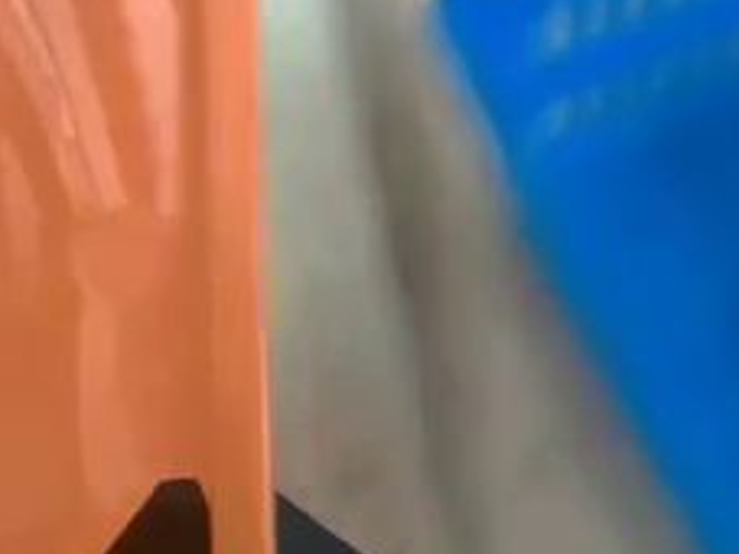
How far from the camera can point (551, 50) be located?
8.38 inches

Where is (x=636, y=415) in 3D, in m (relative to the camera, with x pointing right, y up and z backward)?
(0.048, -0.026, -0.215)

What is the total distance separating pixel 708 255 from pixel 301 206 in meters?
0.081

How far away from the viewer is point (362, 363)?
0.729 feet

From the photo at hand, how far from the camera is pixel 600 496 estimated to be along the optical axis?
20.9 cm

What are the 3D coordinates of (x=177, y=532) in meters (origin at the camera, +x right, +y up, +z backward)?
(-0.016, -0.022, -0.088)

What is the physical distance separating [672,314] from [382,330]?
2.15 inches

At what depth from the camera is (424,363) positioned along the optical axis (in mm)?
221

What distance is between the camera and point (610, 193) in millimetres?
234

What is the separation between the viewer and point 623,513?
0.681ft

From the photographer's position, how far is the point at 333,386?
22.0 centimetres

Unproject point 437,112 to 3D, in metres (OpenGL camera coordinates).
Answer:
(0.013, 0.036, -0.244)

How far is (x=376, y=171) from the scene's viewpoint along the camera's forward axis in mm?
239

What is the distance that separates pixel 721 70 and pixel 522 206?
4.8 centimetres

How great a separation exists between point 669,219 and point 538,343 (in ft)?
0.119

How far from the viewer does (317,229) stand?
23.5 cm
